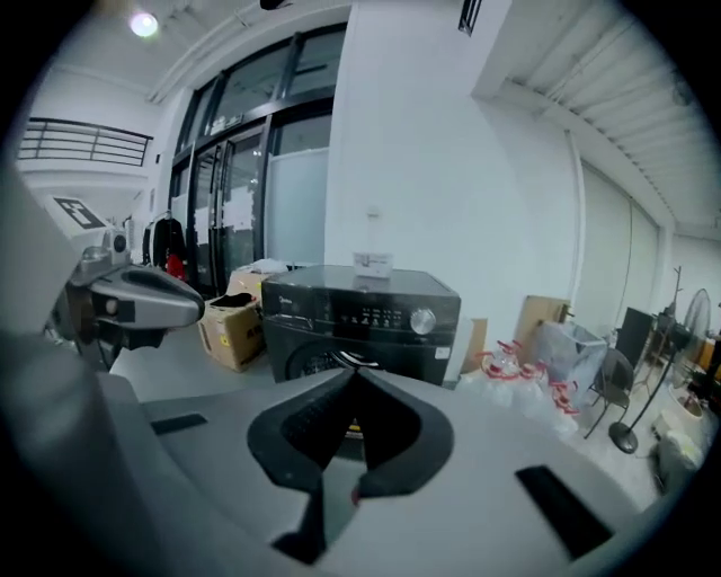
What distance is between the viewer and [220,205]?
1.738 metres

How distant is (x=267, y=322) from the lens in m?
0.519

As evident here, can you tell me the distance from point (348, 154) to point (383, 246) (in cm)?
78.8

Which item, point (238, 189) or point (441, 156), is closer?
point (441, 156)

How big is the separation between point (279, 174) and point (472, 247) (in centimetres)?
206.5

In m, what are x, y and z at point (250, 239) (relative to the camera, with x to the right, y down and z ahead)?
(-1.331, -0.554, 1.801)

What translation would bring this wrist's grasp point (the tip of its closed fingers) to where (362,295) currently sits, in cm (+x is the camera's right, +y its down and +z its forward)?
(1.0, -2.7, 32.0)

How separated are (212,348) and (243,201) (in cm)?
167.4

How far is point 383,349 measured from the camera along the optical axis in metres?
0.445

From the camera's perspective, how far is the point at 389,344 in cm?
43.8

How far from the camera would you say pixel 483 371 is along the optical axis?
2.050 ft

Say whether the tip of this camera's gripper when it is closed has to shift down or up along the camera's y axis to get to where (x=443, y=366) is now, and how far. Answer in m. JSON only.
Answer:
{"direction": "down", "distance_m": 0.183}

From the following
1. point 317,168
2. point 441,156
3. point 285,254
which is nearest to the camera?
point 441,156

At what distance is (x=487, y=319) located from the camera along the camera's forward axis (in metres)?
1.195

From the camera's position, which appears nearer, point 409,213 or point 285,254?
point 409,213

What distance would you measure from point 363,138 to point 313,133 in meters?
0.864

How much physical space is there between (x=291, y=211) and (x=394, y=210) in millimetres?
1157

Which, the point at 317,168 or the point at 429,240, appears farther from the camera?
the point at 317,168

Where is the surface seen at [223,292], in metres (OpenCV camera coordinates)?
(-1.983, 0.102, 2.057)

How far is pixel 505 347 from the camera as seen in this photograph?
0.883m

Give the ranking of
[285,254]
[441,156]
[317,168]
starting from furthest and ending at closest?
[285,254]
[317,168]
[441,156]

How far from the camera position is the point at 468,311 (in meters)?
1.226

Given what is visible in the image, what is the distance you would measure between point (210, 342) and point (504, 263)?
2.437 meters

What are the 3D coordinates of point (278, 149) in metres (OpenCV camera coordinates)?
(-0.983, -1.628, 1.588)

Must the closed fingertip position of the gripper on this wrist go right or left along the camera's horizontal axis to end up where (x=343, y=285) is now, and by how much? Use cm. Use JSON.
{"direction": "left", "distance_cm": 4.3}

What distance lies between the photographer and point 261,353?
131.5cm

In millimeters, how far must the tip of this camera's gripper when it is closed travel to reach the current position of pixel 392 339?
352
